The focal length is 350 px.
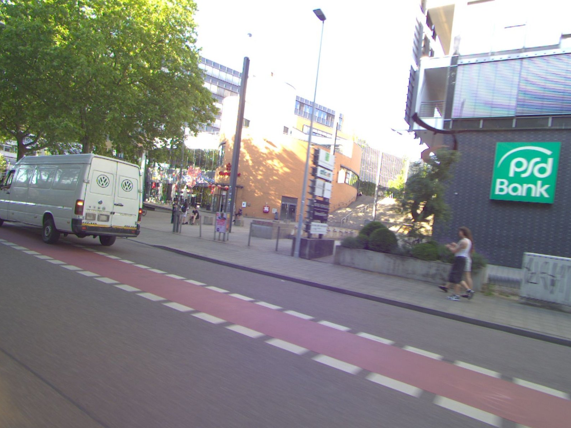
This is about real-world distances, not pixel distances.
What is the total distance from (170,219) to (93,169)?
20.0 meters

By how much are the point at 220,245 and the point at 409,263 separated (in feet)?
25.6

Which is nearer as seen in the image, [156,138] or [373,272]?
[373,272]

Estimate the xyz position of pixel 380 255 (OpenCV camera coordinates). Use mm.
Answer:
(3152, 1321, 11406)

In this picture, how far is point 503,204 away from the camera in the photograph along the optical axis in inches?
630

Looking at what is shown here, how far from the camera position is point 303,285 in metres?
9.15

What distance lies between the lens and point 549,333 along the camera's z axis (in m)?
6.41

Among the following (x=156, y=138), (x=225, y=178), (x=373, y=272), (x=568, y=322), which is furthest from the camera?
(x=225, y=178)

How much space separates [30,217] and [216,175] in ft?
128

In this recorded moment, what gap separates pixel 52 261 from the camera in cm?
807

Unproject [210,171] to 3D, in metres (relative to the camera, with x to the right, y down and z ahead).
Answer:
(-12.08, -6.71, 58.49)

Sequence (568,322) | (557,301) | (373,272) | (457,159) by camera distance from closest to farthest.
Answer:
(568,322)
(557,301)
(457,159)
(373,272)

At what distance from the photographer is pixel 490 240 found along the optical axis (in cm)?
1618

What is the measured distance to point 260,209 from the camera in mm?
46467

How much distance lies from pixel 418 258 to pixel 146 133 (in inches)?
1036

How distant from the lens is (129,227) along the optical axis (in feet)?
34.4

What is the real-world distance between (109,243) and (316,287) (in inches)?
280

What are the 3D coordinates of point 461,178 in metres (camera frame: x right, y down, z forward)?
(8.76, -1.69, 17.06)

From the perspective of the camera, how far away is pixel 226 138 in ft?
158

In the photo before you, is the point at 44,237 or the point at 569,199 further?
the point at 569,199

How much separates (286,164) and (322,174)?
33802 millimetres

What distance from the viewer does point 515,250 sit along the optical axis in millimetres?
15571

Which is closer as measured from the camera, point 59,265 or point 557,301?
point 59,265
